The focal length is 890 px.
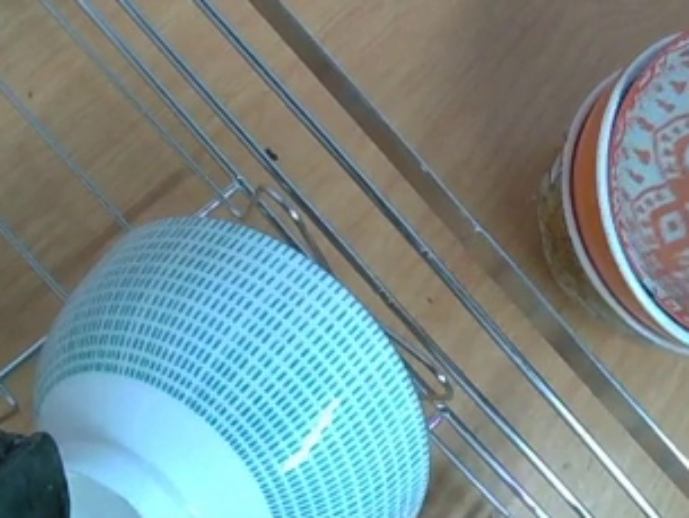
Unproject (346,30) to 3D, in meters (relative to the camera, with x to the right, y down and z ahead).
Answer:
(0.001, -0.096, 0.365)

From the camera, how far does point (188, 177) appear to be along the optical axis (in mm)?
337

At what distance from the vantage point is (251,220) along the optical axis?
34.0cm

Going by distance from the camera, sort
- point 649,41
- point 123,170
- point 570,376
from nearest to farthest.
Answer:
point 123,170, point 570,376, point 649,41

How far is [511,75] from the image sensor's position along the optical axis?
0.38 metres

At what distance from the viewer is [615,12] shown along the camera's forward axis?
0.40m

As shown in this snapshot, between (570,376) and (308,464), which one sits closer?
(308,464)

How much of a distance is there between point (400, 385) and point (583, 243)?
0.380 feet

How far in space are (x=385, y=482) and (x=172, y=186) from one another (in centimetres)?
15.9

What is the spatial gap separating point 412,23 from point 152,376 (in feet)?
0.73

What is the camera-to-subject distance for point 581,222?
0.30 m

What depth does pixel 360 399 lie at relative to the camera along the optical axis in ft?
0.70

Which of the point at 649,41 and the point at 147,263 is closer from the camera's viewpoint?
the point at 147,263

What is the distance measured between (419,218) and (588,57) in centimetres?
11.7

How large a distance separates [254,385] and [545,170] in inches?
8.41

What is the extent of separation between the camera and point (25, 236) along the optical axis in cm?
31.9

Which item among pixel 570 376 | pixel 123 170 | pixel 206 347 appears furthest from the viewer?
pixel 570 376

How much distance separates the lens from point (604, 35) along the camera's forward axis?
399 mm

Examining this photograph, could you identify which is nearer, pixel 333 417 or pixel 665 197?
pixel 333 417

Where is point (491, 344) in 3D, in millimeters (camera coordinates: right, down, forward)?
(59, 34, 356)

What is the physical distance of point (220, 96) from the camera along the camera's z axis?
34.6 cm

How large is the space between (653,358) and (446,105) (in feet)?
0.46

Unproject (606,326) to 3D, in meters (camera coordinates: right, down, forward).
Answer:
(0.111, 0.029, 0.371)
